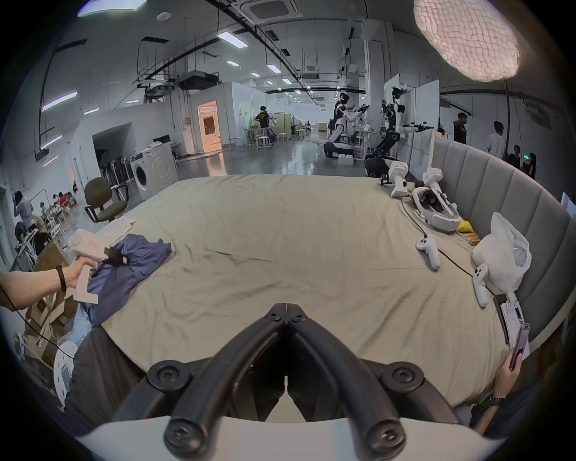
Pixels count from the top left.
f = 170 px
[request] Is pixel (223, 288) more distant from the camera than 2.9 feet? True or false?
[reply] False.
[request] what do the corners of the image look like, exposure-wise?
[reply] Dark, heavily vignetted
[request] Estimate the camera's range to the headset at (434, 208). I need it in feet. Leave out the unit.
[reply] 2
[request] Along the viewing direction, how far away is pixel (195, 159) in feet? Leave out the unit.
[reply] 17
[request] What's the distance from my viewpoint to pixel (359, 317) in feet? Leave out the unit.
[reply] 1
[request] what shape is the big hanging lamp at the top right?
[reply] Round, like a globe
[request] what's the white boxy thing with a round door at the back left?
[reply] It looks like a front-loading washing machine.
